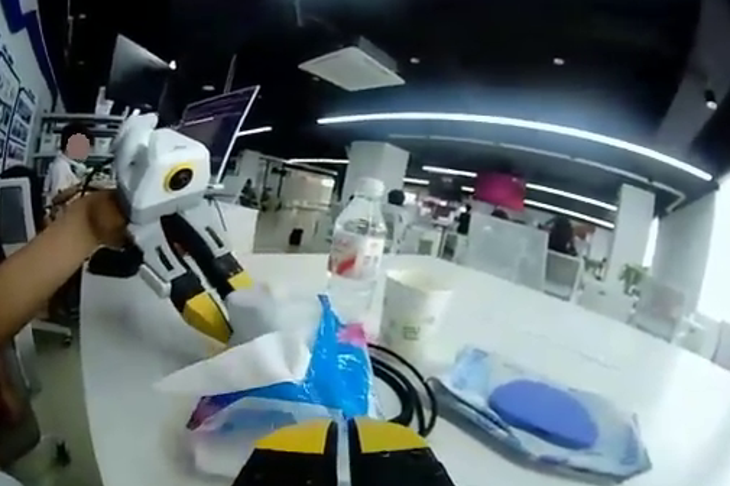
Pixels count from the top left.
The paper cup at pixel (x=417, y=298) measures 5.8 cm across.
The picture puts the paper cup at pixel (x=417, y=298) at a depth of 28.3 cm.
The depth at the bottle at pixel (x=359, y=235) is 33.6 cm.
